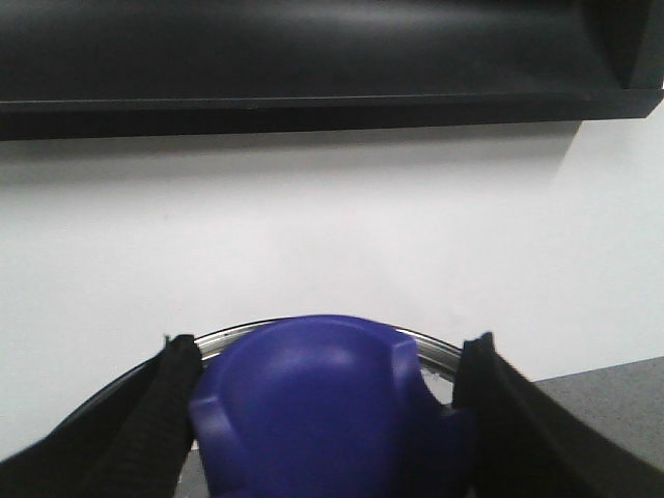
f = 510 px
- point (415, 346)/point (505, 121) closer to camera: Point (415, 346)
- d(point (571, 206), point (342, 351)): 44.7 centimetres
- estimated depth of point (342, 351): 11.7 centimetres
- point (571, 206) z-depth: 49.8 centimetres
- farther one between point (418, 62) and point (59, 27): Point (418, 62)
